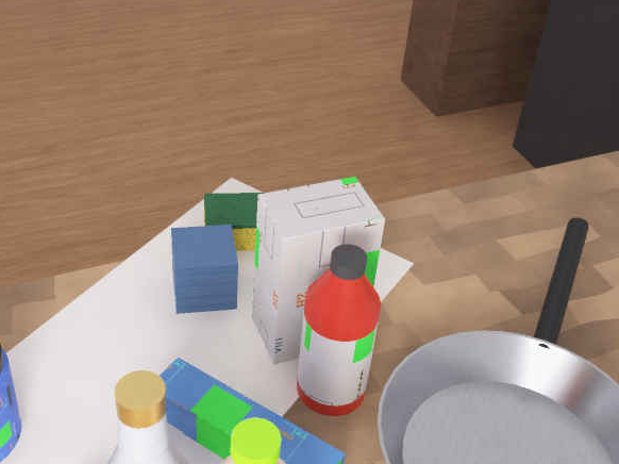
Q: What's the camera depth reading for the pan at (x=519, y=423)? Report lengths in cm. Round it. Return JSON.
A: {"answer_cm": 81}
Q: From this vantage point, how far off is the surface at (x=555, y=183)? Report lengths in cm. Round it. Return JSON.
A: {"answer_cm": 110}
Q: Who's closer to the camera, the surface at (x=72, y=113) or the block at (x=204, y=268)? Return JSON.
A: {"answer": "block at (x=204, y=268)"}
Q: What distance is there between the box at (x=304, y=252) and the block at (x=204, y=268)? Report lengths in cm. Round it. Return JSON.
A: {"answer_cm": 14}
